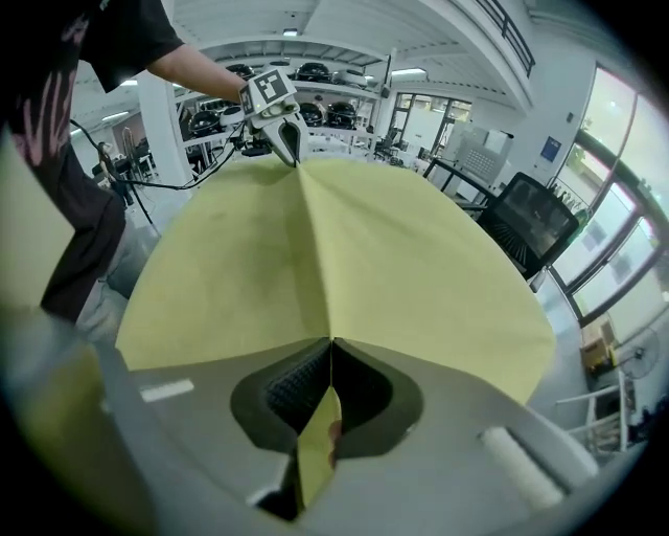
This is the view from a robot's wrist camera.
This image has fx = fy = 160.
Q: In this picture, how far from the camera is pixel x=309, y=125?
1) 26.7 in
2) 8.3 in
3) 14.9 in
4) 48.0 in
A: 4) 48.0 in
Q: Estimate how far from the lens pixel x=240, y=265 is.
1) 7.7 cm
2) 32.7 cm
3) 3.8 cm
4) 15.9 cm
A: 4) 15.9 cm
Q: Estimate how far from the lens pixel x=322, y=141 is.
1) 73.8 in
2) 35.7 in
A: 1) 73.8 in
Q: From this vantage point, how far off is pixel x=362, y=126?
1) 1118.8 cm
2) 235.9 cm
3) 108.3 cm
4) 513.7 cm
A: 4) 513.7 cm
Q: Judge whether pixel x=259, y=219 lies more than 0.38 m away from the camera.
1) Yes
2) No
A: 2) No
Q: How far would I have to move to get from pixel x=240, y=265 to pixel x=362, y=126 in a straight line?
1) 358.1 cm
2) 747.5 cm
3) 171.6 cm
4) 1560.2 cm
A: 2) 747.5 cm
